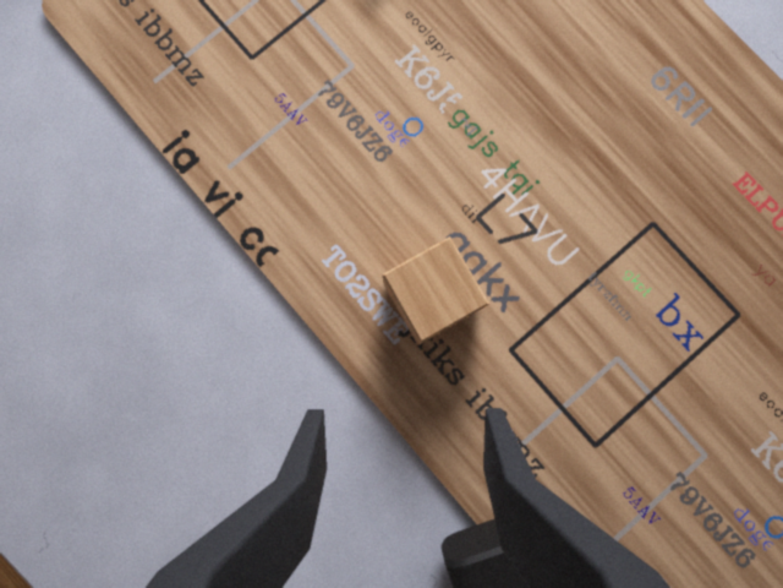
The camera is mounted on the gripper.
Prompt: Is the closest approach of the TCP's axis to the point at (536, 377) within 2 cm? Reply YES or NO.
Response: NO

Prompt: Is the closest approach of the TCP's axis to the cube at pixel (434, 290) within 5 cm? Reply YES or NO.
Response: YES

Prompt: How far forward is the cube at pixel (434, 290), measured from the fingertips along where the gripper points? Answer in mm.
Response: 61

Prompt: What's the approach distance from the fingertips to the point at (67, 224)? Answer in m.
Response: 0.10

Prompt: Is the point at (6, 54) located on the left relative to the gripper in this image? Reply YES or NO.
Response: YES

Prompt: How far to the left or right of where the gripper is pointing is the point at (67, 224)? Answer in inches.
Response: 5 to the left

